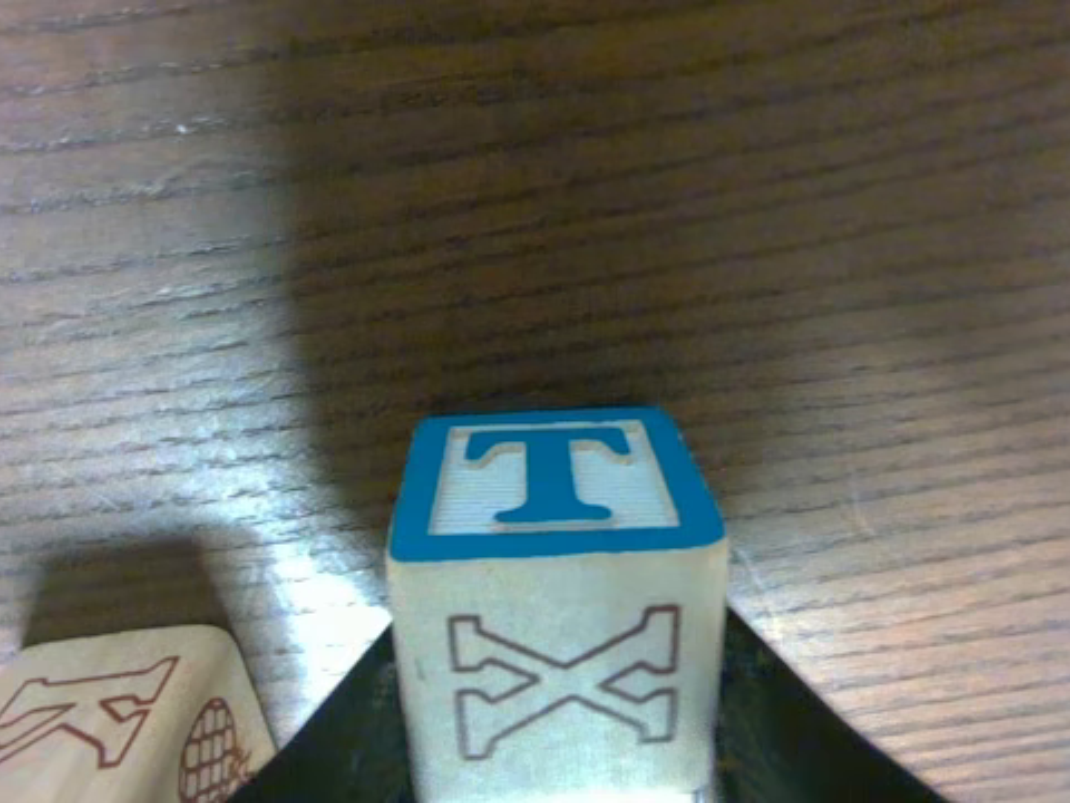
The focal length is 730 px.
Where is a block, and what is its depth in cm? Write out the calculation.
Position in the image: (556, 531)
Edge pixels: (393, 607), (723, 603)
Apparent span = √((723 − 393)² + (607 − 603)²) = 330 px
Real span ≈ 3.0 cm
Depth = focal length × real span / apparent span = 730 × 3.0 / 330 = 6.6 cm
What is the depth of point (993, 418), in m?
0.092
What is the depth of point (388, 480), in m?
0.091
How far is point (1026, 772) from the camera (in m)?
0.118
